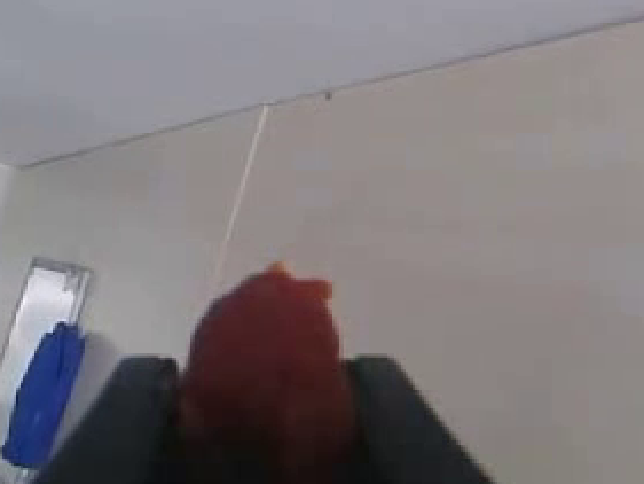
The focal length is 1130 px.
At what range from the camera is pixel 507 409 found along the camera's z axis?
525mm

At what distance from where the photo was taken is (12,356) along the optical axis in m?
1.554

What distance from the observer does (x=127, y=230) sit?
1230mm

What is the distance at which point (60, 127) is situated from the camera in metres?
1.394

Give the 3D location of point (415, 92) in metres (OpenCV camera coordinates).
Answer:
(0.058, -0.093, 0.700)

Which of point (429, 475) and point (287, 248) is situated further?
point (287, 248)

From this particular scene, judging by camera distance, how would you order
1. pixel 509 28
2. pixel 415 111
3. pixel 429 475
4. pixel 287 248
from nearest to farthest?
pixel 429 475, pixel 509 28, pixel 415 111, pixel 287 248

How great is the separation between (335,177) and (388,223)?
0.335 feet

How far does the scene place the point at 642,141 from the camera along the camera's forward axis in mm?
494

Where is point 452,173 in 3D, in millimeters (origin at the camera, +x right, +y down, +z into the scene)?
(72, -38, 631)

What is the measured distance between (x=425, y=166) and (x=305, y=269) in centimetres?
14.4

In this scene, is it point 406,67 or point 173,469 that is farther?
point 406,67

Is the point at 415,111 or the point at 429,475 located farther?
the point at 415,111

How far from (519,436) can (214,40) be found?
0.372m

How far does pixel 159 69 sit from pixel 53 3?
144 millimetres

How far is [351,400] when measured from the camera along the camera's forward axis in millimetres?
106

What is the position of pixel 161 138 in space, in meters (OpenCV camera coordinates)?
(-0.175, -0.112, 1.221)

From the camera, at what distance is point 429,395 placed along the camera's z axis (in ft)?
1.923

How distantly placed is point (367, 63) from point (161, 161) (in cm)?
51.3

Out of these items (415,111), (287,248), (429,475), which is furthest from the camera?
(287,248)

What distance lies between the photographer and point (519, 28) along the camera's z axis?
0.579 meters

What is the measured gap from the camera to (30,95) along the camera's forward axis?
3.944 ft

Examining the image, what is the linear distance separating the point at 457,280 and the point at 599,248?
0.107 meters
